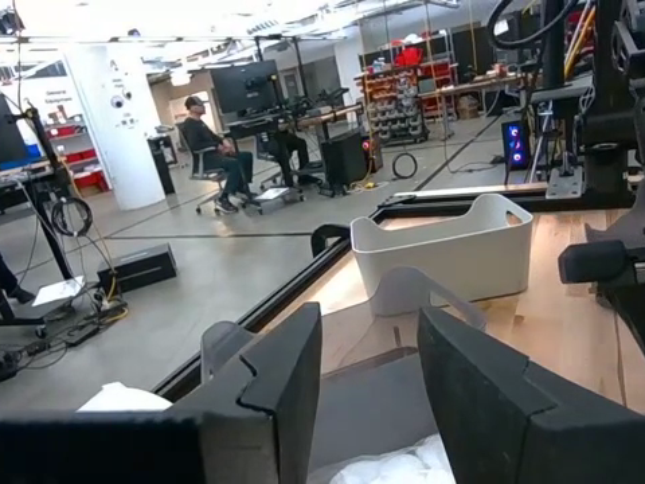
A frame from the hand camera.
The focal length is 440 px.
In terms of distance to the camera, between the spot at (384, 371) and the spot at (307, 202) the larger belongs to the spot at (307, 202).
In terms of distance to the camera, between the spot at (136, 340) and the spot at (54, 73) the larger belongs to the spot at (54, 73).
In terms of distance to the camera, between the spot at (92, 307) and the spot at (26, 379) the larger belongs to the spot at (92, 307).
